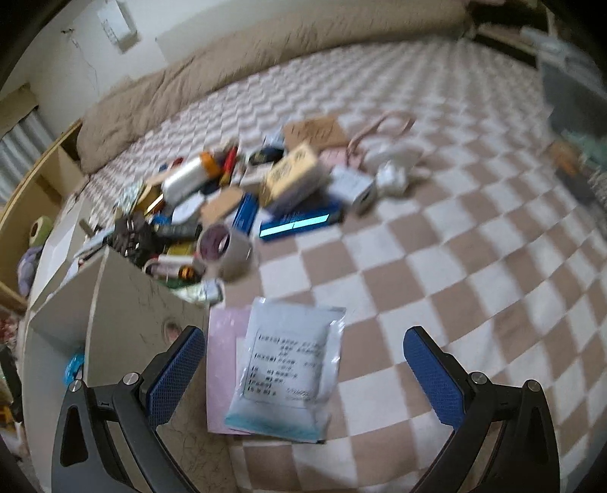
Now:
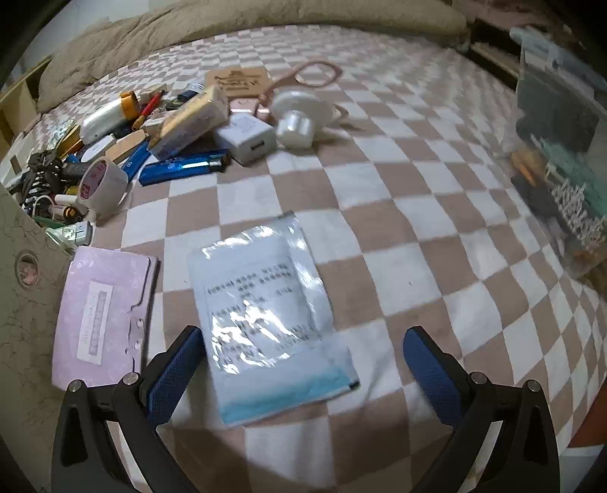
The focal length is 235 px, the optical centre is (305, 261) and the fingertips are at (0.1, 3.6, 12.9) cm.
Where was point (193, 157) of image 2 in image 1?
[310, 213]
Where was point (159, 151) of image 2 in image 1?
[273, 210]
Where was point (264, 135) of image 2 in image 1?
[369, 187]
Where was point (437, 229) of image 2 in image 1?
[510, 245]
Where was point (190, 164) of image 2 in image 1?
[309, 219]
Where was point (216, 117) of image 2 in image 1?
[323, 176]
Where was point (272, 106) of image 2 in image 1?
[366, 159]
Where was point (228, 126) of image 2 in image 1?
[335, 182]
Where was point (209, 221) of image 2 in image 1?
[348, 270]
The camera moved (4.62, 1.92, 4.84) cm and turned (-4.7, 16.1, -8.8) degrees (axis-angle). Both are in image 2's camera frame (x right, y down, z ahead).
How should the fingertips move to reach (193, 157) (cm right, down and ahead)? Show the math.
Match in image 1: (310, 213)
Lens distortion: too large to triangulate
Depth by eye ≈ 16.8 cm
Right of the camera ≈ -9.5 cm
Down from the camera ≈ -8.7 cm
Offset = (right, down, depth) − fingertips = (-9.5, -8.7, 16.8) − (0.1, 3.6, 12.9) = (-9.6, -12.3, 3.9) cm
Would the fingertips close on that exact spot? no
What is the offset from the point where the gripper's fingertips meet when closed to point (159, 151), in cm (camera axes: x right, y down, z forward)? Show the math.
Match in image 1: (273, 210)
Lens distortion: too large to triangulate
Depth by eye ≈ 16.8 cm
Right of the camera ≈ -13.5 cm
Down from the camera ≈ -10.1 cm
Offset = (right, down, depth) − fingertips = (-13.5, -10.1, 16.8) − (0.1, 3.6, 12.9) = (-13.6, -13.7, 3.9) cm
Would the fingertips close on that exact spot? no
